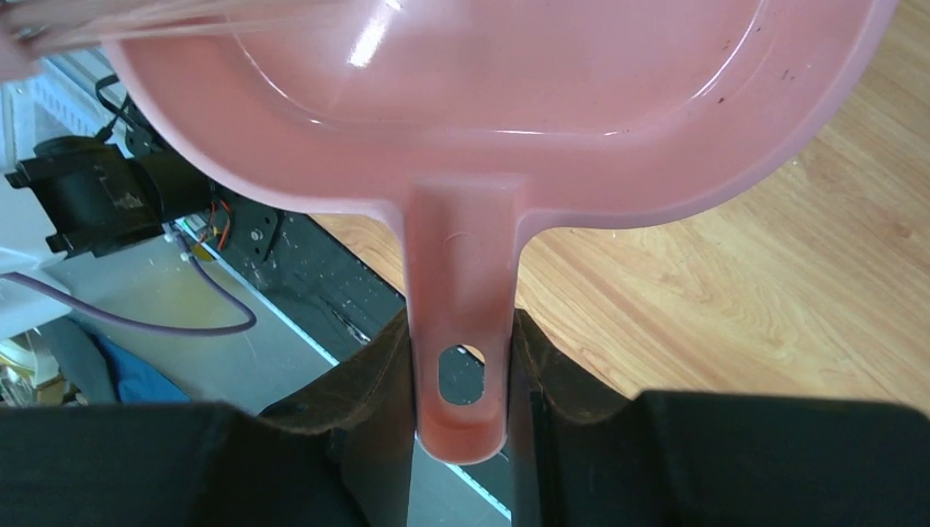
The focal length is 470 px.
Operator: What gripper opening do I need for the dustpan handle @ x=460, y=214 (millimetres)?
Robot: My estimate is 26 millimetres.
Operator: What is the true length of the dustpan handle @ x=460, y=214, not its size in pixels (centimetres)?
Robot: 7.5 centimetres, roughly.
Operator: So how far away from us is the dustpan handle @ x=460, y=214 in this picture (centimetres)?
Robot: Its depth is about 11.2 centimetres.
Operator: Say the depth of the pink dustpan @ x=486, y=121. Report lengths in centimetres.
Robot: That's 12.1 centimetres.
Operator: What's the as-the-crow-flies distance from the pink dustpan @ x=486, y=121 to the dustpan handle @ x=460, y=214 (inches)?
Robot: Best guess: 1.1 inches.
